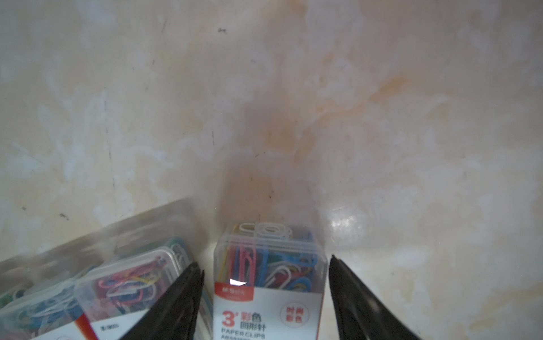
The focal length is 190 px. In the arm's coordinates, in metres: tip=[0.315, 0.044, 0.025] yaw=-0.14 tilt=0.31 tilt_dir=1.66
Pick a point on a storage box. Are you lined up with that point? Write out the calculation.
Storage box: at (270, 266)
Where the gripper would land: (267, 274)
Gap right in the image: about 0.002 m
Gap up in the image: about 0.010 m
Image right, in the arm's axes = (cos(yaw), sin(yaw)) = (cos(-0.14), sin(-0.14)) = (0.990, -0.140)
Image up, in the arm's axes = (-sin(yaw), cos(yaw)) = (0.140, 0.990)
Move = gap right * image right + gap up * image up = 0.002 * (0.990, -0.140) + 0.010 * (0.140, 0.990) = (0.003, 0.010) m
Goal = tip + move = (0.315, 0.044) + (0.003, 0.010) = (0.318, 0.054) m
Distance to move = sqrt(0.003^2 + 0.010^2) = 0.010 m
Lined up (within 0.02 m)? 0.010 < 0.02, so yes
